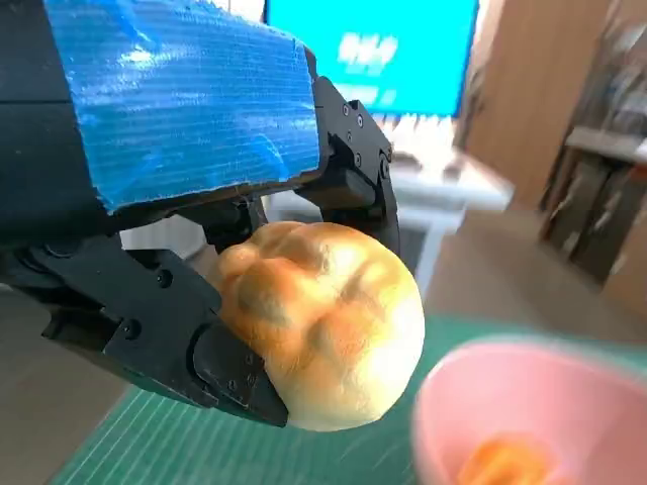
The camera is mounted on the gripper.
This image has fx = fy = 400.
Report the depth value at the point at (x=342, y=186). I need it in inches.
5.1 inches
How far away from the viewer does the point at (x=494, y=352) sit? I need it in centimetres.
26.0 centimetres
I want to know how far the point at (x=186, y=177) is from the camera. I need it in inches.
2.5 inches
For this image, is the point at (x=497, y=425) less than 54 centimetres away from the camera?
Yes
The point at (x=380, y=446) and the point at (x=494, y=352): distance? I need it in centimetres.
10.9 centimetres
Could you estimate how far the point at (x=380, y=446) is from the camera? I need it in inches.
11.4 inches
